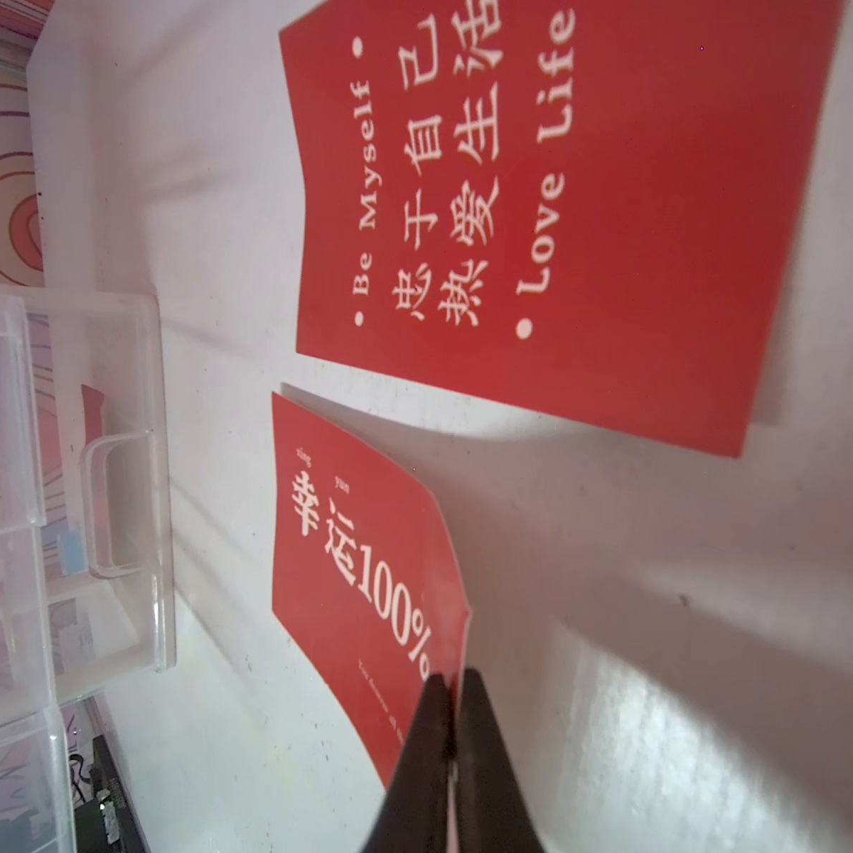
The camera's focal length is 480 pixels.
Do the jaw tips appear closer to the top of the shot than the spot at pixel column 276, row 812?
yes
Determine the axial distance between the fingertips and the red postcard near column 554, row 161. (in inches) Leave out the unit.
1.9
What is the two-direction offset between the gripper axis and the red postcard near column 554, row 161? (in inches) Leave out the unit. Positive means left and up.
[-0.8, +3.5]
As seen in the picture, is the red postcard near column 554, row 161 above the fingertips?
yes
